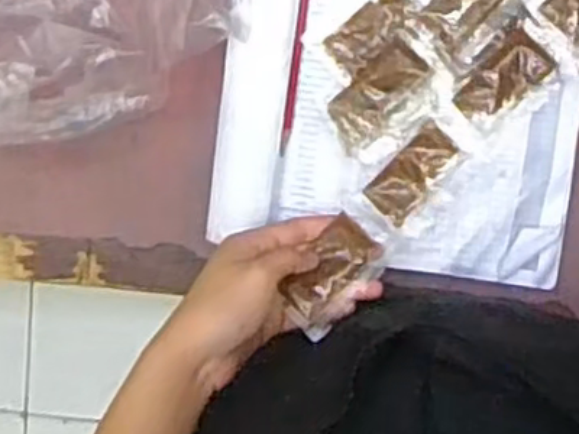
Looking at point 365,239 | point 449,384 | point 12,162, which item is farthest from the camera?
point 12,162

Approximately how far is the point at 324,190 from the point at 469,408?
0.633 ft

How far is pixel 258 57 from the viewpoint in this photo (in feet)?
1.890

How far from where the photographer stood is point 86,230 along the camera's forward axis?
654mm

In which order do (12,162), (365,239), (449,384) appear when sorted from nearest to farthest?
(449,384)
(365,239)
(12,162)

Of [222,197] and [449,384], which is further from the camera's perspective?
[222,197]

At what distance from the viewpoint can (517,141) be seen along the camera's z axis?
574mm

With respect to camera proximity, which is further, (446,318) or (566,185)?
(566,185)

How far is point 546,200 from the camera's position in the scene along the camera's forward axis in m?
0.578

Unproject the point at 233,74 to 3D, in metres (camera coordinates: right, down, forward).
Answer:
(-0.035, -0.089, 0.586)

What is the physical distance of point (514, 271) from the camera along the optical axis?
58.5 centimetres

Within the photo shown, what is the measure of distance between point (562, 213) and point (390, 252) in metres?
0.115

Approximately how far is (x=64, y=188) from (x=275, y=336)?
199 millimetres

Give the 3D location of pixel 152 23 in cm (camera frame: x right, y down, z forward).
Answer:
(-8.7, -12.3, 59.9)

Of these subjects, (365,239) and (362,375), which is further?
(365,239)

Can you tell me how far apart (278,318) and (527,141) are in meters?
0.190

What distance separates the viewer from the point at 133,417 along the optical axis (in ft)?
1.589

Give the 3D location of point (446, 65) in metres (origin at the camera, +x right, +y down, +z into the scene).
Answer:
(0.097, -0.093, 0.568)

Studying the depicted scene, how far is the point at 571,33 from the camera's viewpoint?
0.559m

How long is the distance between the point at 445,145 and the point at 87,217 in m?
0.254

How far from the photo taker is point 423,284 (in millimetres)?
607

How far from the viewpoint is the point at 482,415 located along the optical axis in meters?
0.443

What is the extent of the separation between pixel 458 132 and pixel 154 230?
8.55 inches
